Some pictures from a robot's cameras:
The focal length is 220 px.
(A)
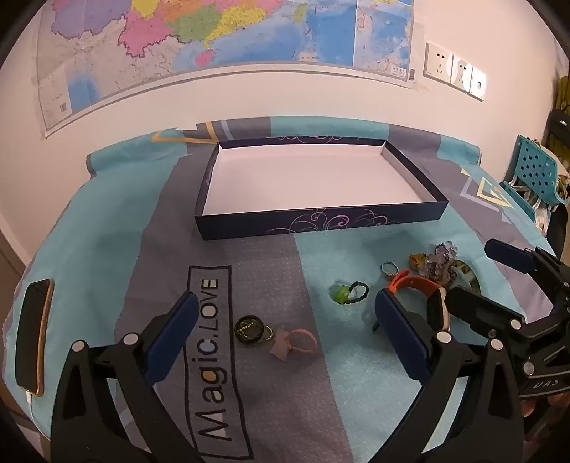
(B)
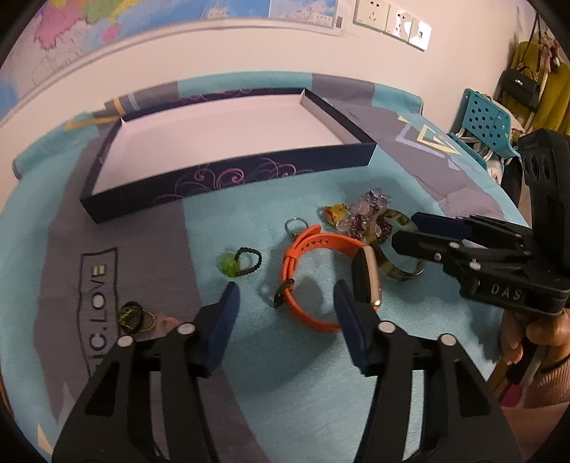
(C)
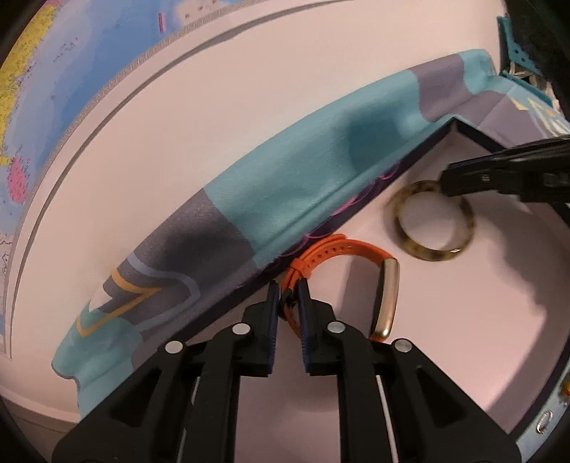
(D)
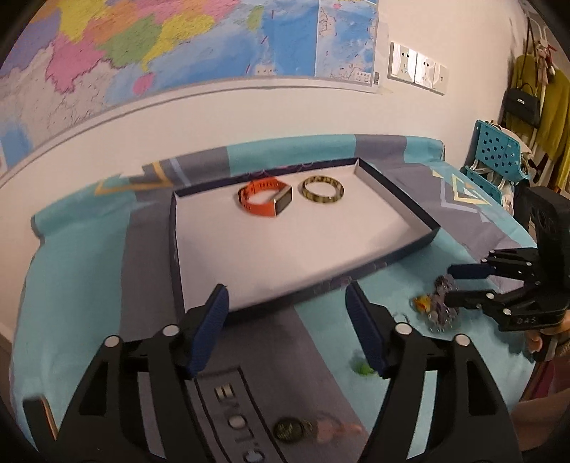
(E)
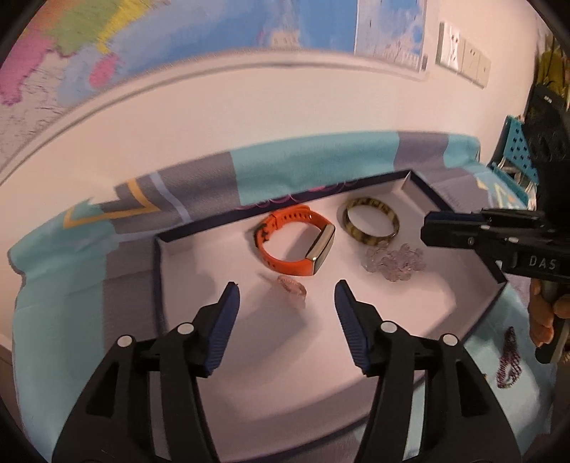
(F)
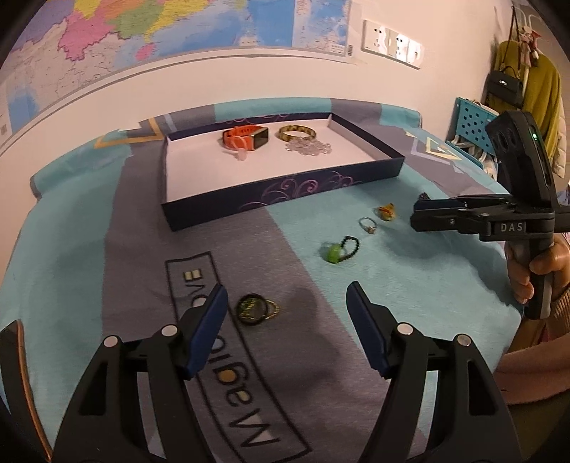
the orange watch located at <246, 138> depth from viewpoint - 0.27 m
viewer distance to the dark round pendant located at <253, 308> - 0.13 m
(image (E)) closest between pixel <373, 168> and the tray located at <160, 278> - the tray located at <160, 278>
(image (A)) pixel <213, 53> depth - 0.28 m
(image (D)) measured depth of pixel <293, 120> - 0.35 m
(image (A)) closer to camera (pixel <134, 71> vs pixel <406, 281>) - pixel <406, 281>
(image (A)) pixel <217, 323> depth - 0.15 m
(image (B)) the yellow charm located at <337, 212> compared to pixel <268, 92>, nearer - the yellow charm located at <337, 212>
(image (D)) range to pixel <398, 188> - 0.28 m
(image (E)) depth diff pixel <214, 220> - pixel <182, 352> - 0.12 m
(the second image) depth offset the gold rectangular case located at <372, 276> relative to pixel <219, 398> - 0.03 m
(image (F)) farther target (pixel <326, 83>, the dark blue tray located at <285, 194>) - pixel <326, 83>
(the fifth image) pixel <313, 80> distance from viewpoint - 0.21 m
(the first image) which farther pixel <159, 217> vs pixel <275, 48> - pixel <275, 48>
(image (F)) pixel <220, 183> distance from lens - 0.23 m
